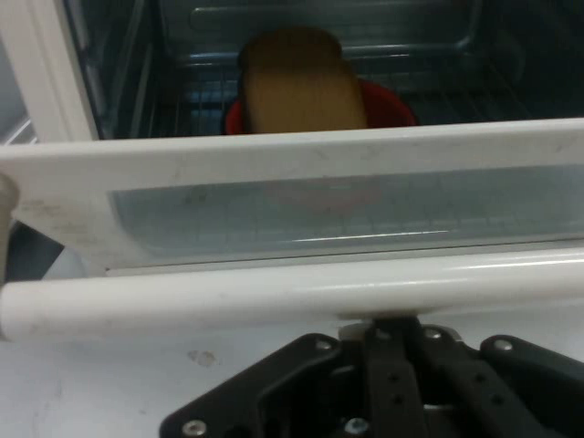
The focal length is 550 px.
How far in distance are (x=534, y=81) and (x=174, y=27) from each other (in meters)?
0.387

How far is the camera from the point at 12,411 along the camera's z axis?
374mm

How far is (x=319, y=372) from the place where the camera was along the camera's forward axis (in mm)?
127

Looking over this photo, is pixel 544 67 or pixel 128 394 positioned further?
pixel 544 67

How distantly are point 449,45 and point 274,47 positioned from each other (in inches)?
11.51

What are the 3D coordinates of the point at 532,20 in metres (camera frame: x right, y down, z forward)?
(0.232, -0.192, 0.540)

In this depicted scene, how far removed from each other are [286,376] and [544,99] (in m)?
0.496

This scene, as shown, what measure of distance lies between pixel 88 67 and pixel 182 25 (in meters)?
0.322

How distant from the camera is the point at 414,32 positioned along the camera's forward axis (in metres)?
0.655

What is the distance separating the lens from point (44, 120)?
1.017 ft

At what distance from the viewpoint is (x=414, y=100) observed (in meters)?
0.615

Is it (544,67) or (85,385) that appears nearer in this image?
(85,385)

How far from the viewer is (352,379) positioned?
0.437 feet

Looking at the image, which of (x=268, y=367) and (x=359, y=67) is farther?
(x=359, y=67)

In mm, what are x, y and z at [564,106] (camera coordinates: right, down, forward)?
(242, -100, 496)

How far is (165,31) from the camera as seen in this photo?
62.9 centimetres

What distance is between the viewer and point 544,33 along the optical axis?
0.519 metres

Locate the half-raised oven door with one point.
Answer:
(301,196)
